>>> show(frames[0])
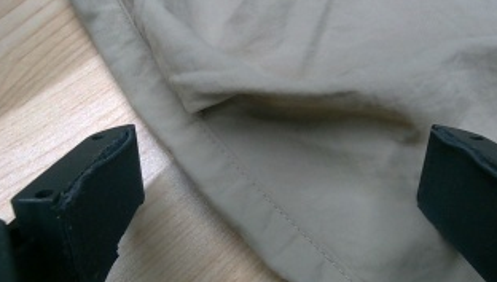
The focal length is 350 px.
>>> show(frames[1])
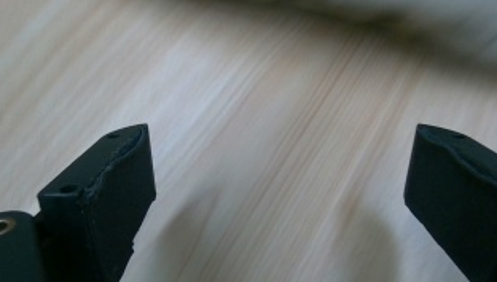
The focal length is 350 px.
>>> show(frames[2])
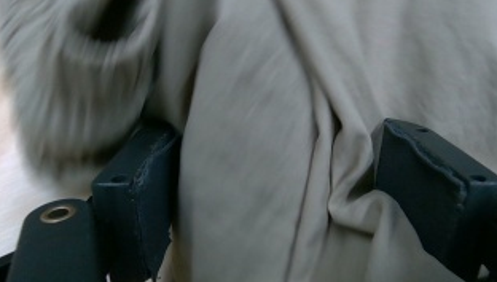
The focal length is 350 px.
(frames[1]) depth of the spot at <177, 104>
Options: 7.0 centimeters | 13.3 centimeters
13.3 centimeters
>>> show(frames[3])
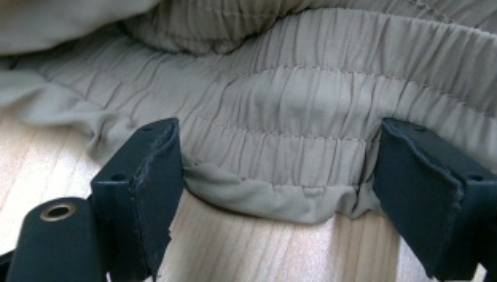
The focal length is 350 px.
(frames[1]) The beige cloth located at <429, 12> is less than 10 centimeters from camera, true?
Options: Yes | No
No
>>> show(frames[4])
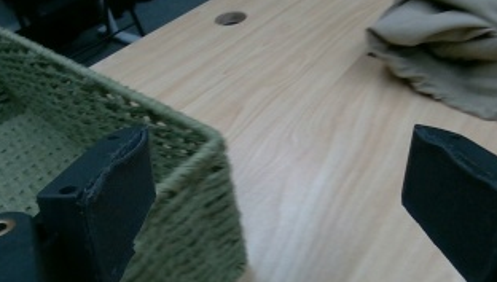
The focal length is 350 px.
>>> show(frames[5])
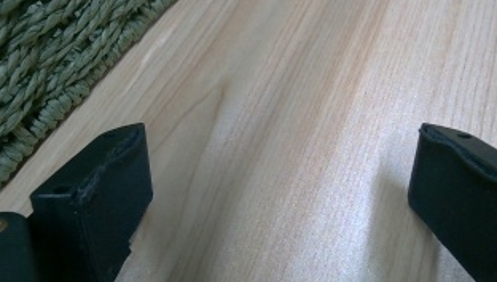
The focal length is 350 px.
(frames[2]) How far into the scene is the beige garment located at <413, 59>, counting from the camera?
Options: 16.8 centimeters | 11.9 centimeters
11.9 centimeters
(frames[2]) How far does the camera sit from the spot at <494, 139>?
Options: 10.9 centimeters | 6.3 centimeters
10.9 centimeters
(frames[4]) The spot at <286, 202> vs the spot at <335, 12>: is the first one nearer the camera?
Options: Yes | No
Yes
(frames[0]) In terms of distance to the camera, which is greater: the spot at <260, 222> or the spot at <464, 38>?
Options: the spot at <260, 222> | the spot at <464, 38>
the spot at <464, 38>
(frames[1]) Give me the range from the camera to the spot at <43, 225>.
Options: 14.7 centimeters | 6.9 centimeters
6.9 centimeters
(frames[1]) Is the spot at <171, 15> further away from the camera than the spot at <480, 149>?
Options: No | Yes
Yes
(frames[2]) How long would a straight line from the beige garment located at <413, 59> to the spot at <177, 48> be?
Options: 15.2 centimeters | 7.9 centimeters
7.9 centimeters
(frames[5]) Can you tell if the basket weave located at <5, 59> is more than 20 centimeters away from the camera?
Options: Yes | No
No
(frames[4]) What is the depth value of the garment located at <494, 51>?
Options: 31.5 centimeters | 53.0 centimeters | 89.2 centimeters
31.5 centimeters
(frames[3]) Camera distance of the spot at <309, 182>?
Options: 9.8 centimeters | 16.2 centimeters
9.8 centimeters
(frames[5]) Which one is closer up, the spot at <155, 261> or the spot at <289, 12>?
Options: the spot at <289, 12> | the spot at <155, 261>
the spot at <155, 261>
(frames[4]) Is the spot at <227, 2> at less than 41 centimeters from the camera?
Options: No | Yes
No
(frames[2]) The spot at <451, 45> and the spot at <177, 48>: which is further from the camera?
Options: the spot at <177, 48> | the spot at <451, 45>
the spot at <451, 45>
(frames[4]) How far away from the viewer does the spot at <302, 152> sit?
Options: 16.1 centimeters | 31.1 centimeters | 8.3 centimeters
31.1 centimeters
